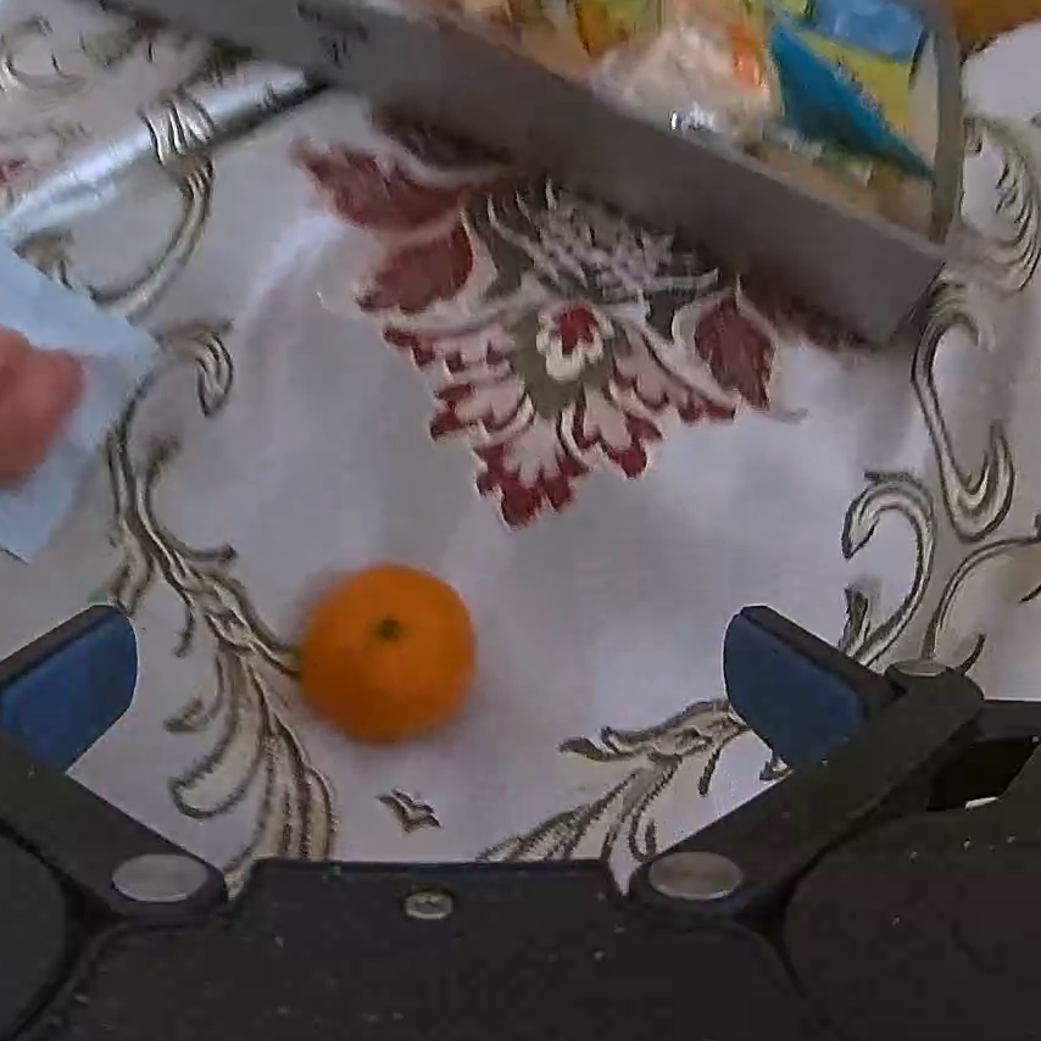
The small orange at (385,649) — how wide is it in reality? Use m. roughly 0.037 meters
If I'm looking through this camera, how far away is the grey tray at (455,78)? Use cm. About 24.3 centimeters.
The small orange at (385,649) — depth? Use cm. 17.6 centimeters.
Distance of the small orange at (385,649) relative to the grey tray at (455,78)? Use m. Somewhere around 0.155 meters.
